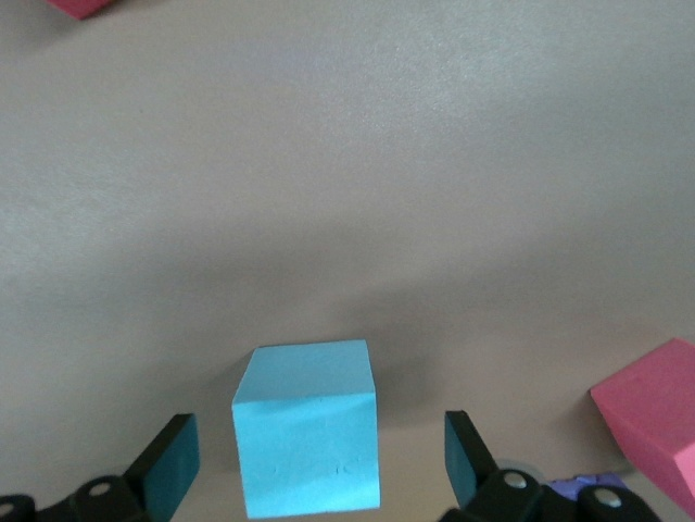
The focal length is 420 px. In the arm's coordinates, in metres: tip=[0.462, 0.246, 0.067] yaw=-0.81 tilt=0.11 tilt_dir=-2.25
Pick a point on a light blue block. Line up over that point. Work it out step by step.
Light blue block: at (306, 430)
Where the gripper would land: (323, 394)
Offset right in the image ≈ -0.007 m
Offset up in the image ≈ -0.014 m
Image right, in the arm's axes = (cos(yaw), sin(yaw)) = (cos(-0.81), sin(-0.81)) = (0.689, -0.724)
Image up, in the arm's axes = (-sin(yaw), cos(yaw)) = (0.724, 0.689)
Move = offset right · image right + offset up · image up = -0.007 · (0.689, -0.724) + (-0.014) · (0.724, 0.689) = (-0.015, -0.005) m
Target = tip + move = (0.462, 0.246) + (-0.015, -0.005) = (0.447, 0.241) m
Length of the move = √((-0.015)² + (-0.005)²) = 0.016 m
Lined up already (within 0.02 m)? 0.016 < 0.02, so yes
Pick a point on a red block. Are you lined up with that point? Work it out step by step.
Red block: at (652, 418)
Where the gripper would land: (323, 394)
Offset right in the image ≈ 0.166 m
Offset up in the image ≈ -0.032 m
Image right, in the arm's axes = (cos(yaw), sin(yaw)) = (cos(-0.81), sin(-0.81)) = (0.689, -0.724)
Image up, in the arm's axes = (-sin(yaw), cos(yaw)) = (0.724, 0.689)
Move = offset right · image right + offset up · image up = 0.166 · (0.689, -0.724) + (-0.032) · (0.724, 0.689) = (0.091, -0.142) m
Target = tip + move = (0.462, 0.246) + (0.091, -0.142) = (0.553, 0.104) m
Length of the move = √(0.091² + (-0.142)²) = 0.169 m
Lined up (within 0.02 m)? 0.169 ≥ 0.02, so no
